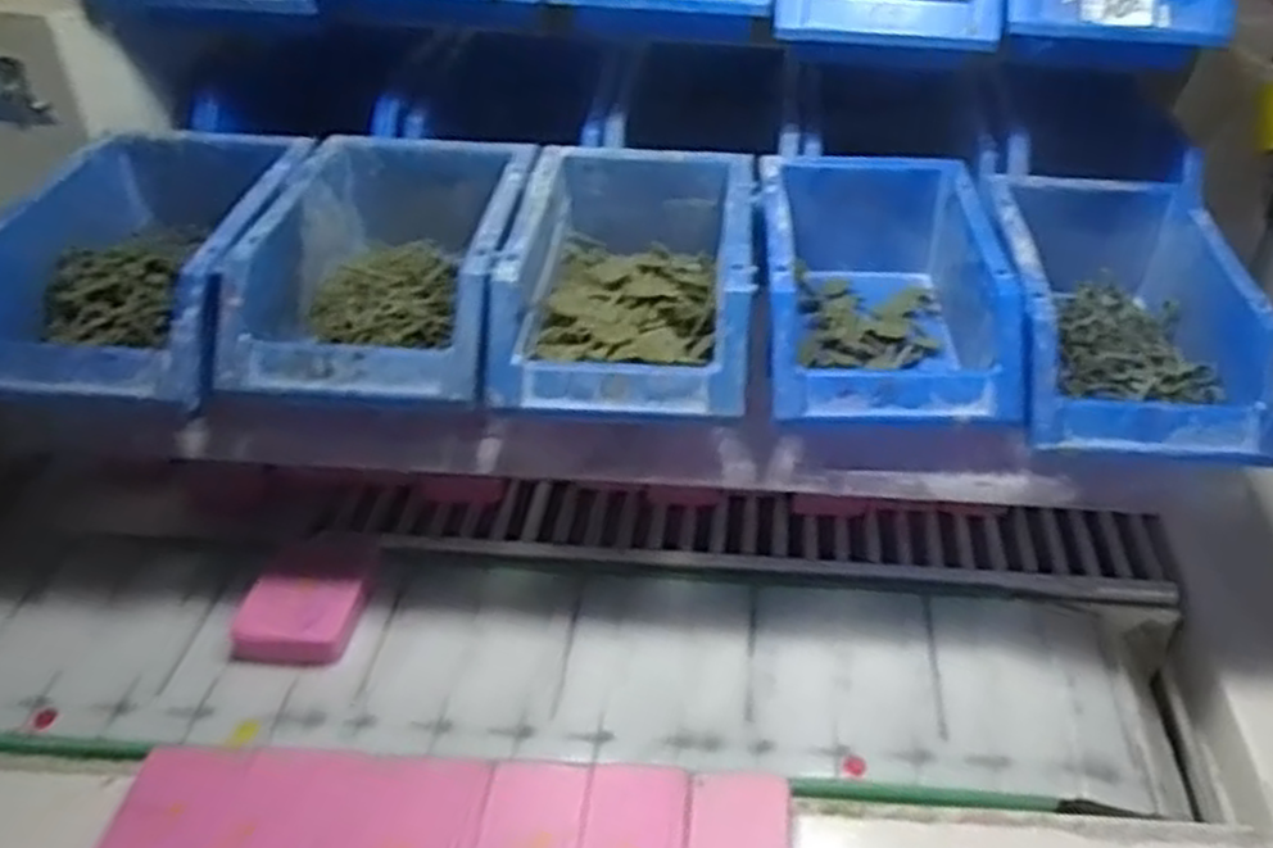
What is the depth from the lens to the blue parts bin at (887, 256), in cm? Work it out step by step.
Opposite edges: (893, 159), (893, 425)
Real size across the line of sight ≈ 14.4 cm
Size in pixels = 425 - 159 = 266 px
Focal length ≈ 1010 px
Distance = focal length × real size / size in pixels = 1010 × 14.4 / 266 = 54.7 cm
